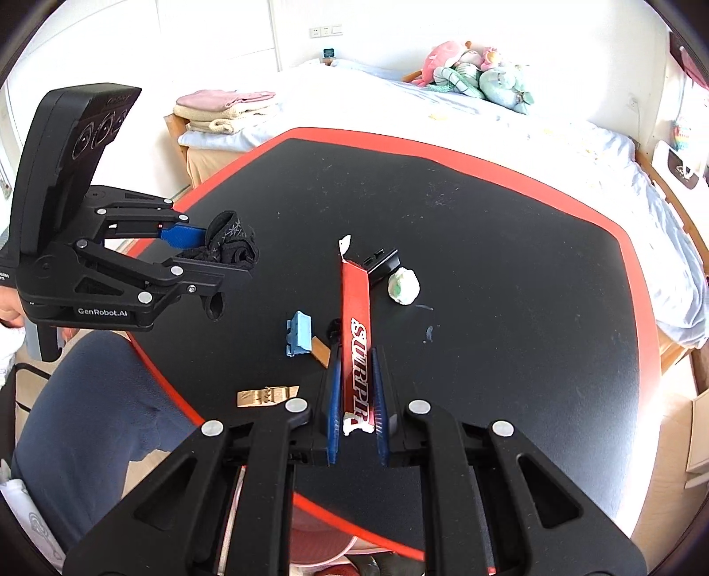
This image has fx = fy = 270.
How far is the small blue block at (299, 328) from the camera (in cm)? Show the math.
Actual size ~ 3.5 cm
Edges: (299, 310), (299, 355)
Size in pixels = 355 - 310 = 45 px
Distance = focal length * actual size / size in pixels = 270 * 3.5 / 45 = 21.0 cm
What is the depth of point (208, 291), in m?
0.14
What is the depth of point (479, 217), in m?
0.30
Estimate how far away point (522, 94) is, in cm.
79.2
